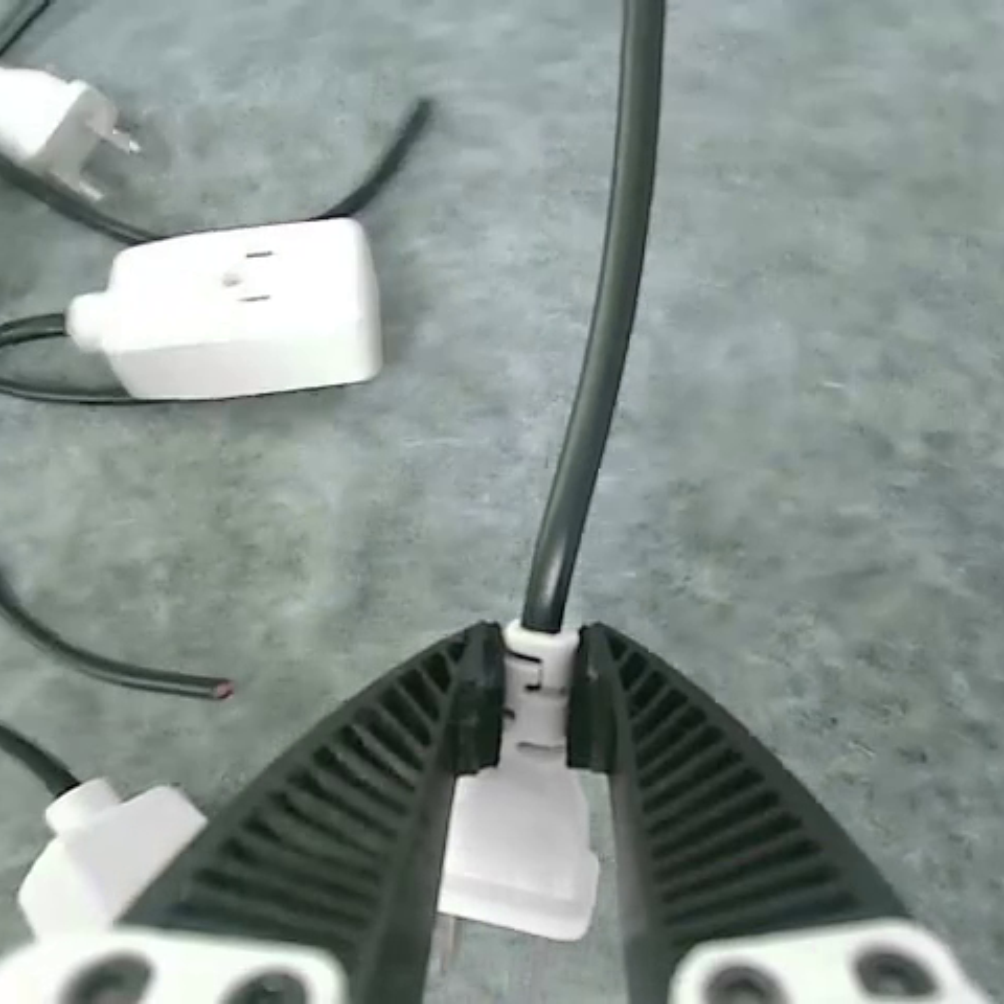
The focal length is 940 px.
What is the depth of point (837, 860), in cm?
8.8
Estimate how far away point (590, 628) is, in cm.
13.0
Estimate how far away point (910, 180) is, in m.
0.213
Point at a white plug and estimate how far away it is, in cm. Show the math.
Location: (243, 312)
Edge pixels: (214, 233), (232, 395)
Size in pixels = √((232 - 214)² + (395 - 233)²) = 163 px
True size ≈ 3.2 cm
Depth = focal length · true size / size in pixels = 940 · 3.2 / 163 = 18.5 cm
